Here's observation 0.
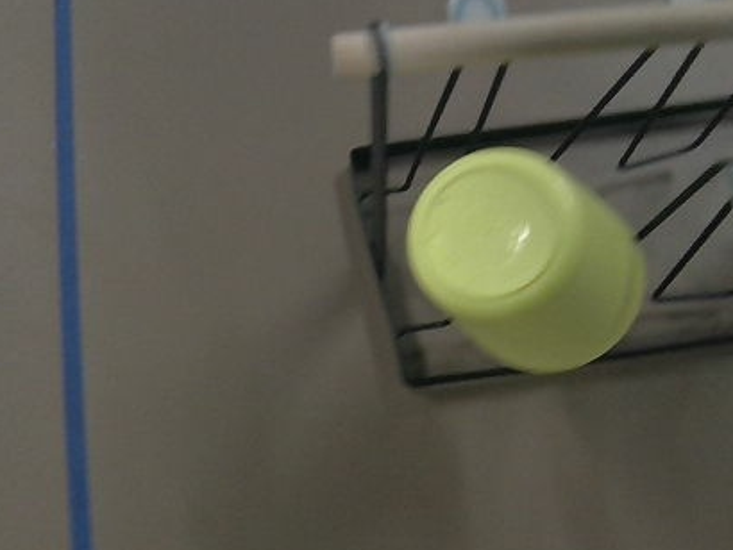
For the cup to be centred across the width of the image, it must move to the left.
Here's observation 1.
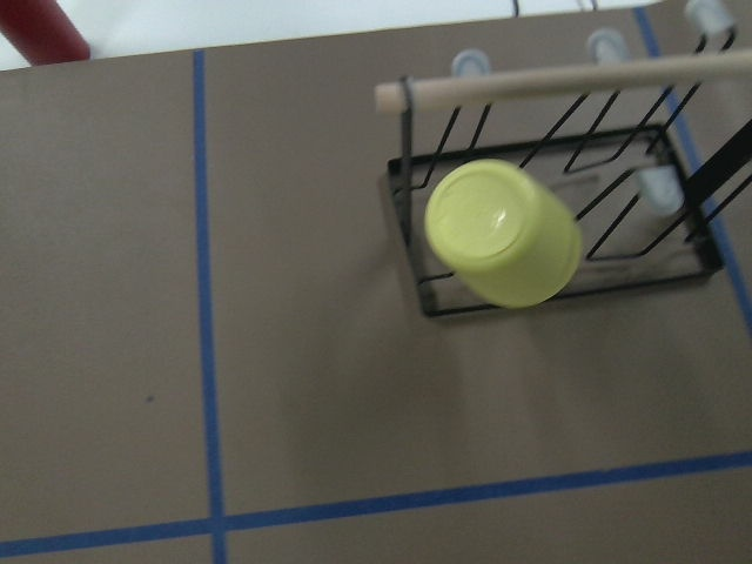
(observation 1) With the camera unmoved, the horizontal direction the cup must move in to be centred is left.
